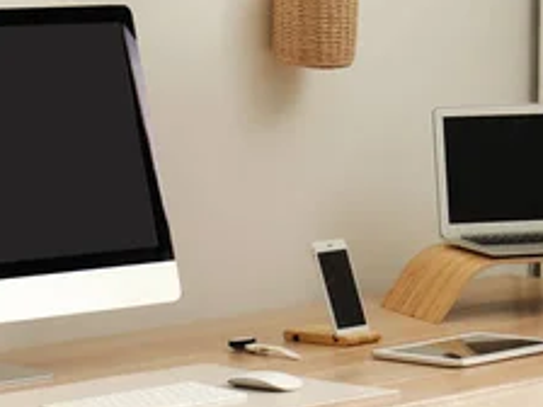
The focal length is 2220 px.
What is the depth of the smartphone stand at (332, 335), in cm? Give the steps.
Edge pixels: (283, 337), (381, 336)
Physical size parallel to the image plane ~ 14.6 cm
Apparent size = sqrt((381 - 283)**2 + (337 - 336)**2) = 98 px
Distance from the camera = focal length * physical size / apparent size = 2220 * 14.6 / 98 = 330.7 cm
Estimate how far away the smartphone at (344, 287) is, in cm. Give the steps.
Edge pixels: (328, 240), (353, 334)
Physical size parallel to the image plane ~ 14.5 cm
Apparent size = sqrt((353 - 328)**2 + (334 - 240)**2) = 97 px
Distance from the camera = focal length * physical size / apparent size = 2220 * 14.5 / 97 = 331.9 cm
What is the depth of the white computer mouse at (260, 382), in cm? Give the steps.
Edge pixels: (228, 378), (302, 384)
Physical size parallel to the image plane ~ 9.8 cm
Apparent size = sqrt((302 - 228)**2 + (384 - 378)**2) = 74 px
Distance from the camera = focal length * physical size / apparent size = 2220 * 9.8 / 74 = 294.0 cm
